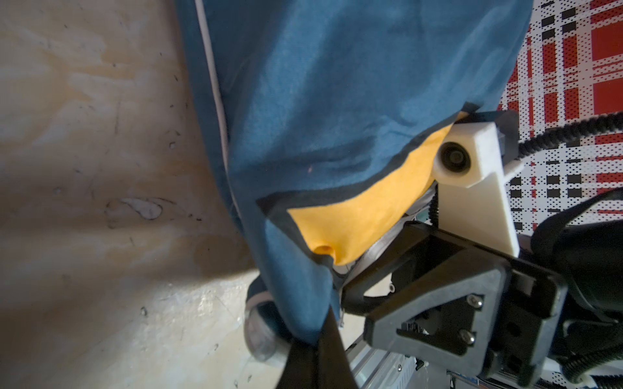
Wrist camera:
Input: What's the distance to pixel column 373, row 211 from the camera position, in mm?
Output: 93 mm
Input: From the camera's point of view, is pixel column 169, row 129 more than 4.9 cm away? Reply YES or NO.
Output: YES
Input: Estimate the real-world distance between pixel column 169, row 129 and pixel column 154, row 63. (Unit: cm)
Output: 3.0 cm
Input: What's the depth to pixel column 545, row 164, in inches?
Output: 20.9 in
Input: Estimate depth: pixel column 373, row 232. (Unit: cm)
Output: 10.0 cm
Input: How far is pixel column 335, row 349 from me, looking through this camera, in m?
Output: 0.067 m
